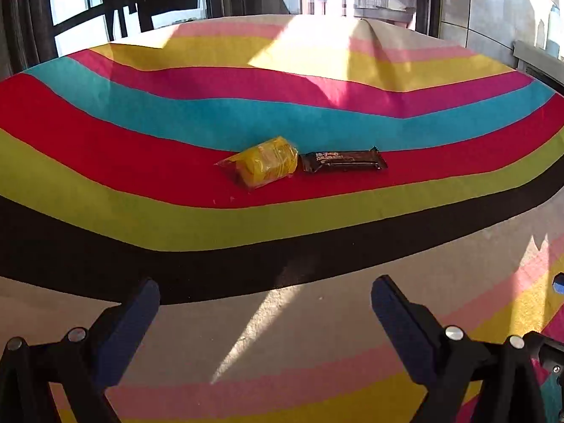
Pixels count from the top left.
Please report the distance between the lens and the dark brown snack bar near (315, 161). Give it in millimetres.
273 millimetres
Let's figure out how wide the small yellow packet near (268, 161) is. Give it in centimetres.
3.7 centimetres
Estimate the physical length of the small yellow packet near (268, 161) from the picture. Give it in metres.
0.063 metres
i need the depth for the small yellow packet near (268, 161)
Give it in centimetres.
23.4 centimetres
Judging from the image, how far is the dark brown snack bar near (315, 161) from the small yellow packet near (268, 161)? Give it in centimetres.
6.4 centimetres
